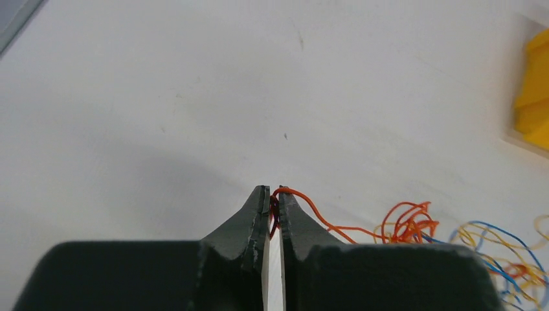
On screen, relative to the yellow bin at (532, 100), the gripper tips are lower.
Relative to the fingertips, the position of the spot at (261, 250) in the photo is lower.
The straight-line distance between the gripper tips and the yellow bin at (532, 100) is 14.6in.
